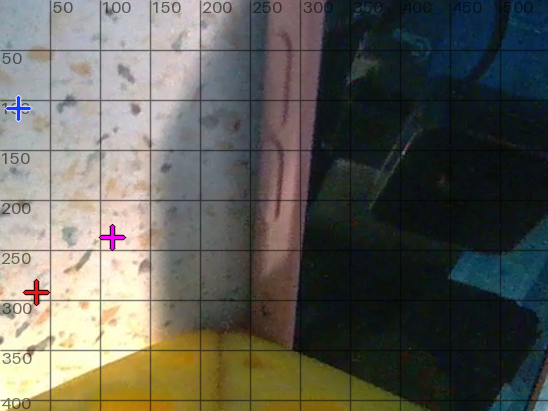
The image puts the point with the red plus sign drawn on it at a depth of 0.07 m.
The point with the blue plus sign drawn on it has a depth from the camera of 0.06 m.
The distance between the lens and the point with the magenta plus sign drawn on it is 0.08 m.
